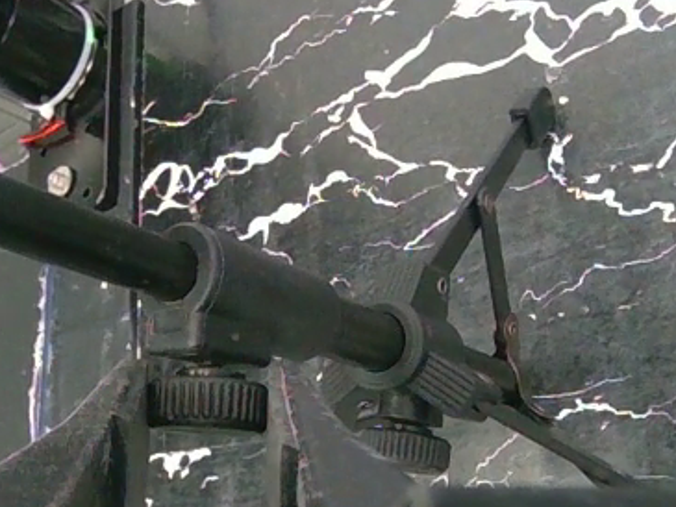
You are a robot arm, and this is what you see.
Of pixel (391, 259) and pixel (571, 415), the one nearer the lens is pixel (571, 415).
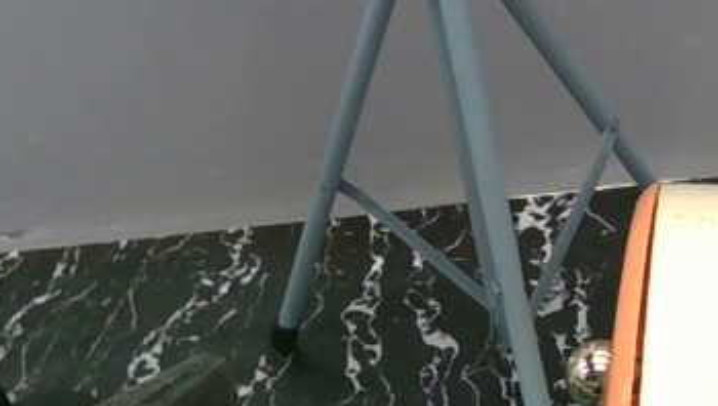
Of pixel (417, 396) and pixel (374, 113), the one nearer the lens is pixel (417, 396).
